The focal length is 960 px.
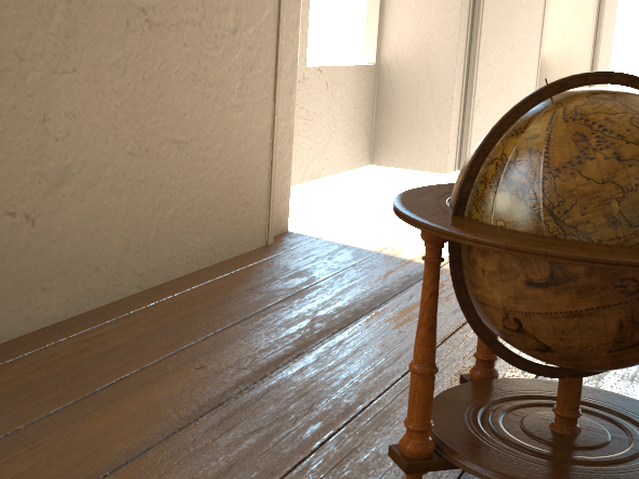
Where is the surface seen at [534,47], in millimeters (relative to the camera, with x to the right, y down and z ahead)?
(2931, -2624, 13126)

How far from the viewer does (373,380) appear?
169 inches

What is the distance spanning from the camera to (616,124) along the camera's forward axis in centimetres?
281

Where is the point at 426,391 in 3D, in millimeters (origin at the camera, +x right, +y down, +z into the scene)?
(334, 477, 3033)

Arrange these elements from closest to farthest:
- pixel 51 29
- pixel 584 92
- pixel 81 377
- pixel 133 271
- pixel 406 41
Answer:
pixel 584 92, pixel 81 377, pixel 51 29, pixel 133 271, pixel 406 41

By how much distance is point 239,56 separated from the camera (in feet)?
19.8

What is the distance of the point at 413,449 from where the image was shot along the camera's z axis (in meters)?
3.06

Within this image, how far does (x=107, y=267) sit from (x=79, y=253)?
0.87 feet

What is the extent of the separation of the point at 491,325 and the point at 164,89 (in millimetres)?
2878

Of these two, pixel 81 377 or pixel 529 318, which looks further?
pixel 81 377

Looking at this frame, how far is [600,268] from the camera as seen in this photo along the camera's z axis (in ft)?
8.32

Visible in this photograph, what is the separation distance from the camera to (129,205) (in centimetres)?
520

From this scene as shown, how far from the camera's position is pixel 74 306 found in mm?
4896

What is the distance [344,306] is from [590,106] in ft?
8.91

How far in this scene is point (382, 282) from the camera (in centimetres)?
595

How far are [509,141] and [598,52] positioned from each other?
51.7 feet

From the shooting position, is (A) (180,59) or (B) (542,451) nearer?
(B) (542,451)

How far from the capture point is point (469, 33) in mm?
10647

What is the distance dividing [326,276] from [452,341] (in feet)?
4.24

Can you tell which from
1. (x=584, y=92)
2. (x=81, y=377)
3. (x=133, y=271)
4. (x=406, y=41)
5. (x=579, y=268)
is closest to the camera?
(x=579, y=268)

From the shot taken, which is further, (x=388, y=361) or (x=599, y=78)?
(x=388, y=361)

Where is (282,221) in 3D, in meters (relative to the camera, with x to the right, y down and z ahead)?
(-0.28, -0.13, 7.12)

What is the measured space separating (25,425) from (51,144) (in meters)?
1.50
